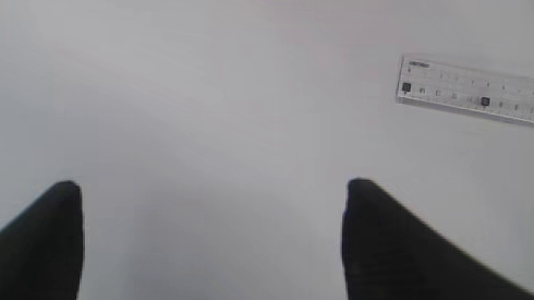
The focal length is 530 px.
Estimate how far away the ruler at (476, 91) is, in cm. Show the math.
Physical size ~ 2.8 cm
Edge pixels: (472, 114), (480, 70)
Size in the image = sqrt((480 - 472)**2 + (114 - 70)**2) = 45 px
Distance = focal length * physical size / size in the image = 530 * 2.8 / 45 = 33.0 cm
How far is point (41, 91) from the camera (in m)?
0.29
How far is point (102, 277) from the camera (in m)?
0.29
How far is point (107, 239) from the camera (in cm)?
29.6
